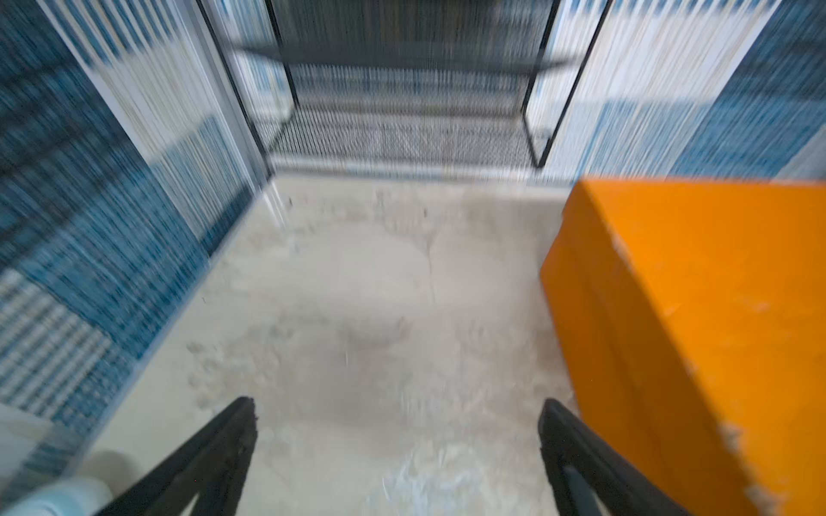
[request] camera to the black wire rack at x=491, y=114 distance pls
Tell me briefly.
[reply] It's 385 mm away.
